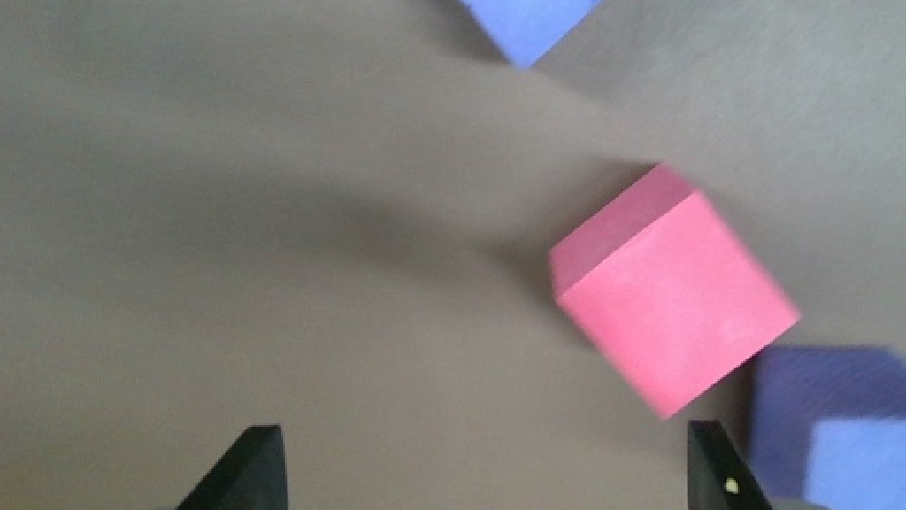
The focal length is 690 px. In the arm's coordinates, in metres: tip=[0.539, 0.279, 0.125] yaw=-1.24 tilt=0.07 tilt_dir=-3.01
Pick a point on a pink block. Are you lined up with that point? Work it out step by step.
Pink block: at (660, 284)
Spot straight below the gripper: (508, 266)
Offset right in the image ~ 0.054 m
Offset up in the image ~ 0.011 m, ignoring height (the point only appears below the landing spot because of the viewpoint)
Image right, in the arm's axes = (cos(yaw), sin(yaw)) = (cos(-1.24), sin(-1.24)) = (0.325, -0.946)
Image up, in the arm's axes = (-sin(yaw), cos(yaw)) = (0.946, 0.325)
Move = offset right * image right + offset up * image up = 0.054 * (0.325, -0.946) + 0.011 * (0.946, 0.325) = (0.028, -0.048) m
New position = tip + move = (0.539, 0.279) + (0.028, -0.048) = (0.567, 0.231) m
Length of the move = sqrt(0.028**2 + (-0.048)**2) = 0.056 m
Lined up (within 0.02 m)? 0.056 >= 0.02, so no
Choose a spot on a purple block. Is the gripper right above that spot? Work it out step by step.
Purple block: at (857, 436)
Spot straight below the gripper: (508, 266)
Offset right in the image ~ 0.127 m
Offset up in the image ~ -0.049 m
Image right, in the arm's axes = (cos(yaw), sin(yaw)) = (cos(-1.24), sin(-1.24)) = (0.325, -0.946)
Image up, in the arm's axes = (-sin(yaw), cos(yaw)) = (0.946, 0.325)
Move = offset right * image right + offset up * image up = 0.127 * (0.325, -0.946) + (-0.049) * (0.946, 0.325) = (-0.005, -0.136) m
New position = tip + move = (0.539, 0.279) + (-0.005, -0.136) = (0.534, 0.143) m
Length of the move = sqrt((-0.005)**2 + (-0.136)**2) = 0.136 m
Lined up (within 0.02 m)? 0.136 >= 0.02, so no
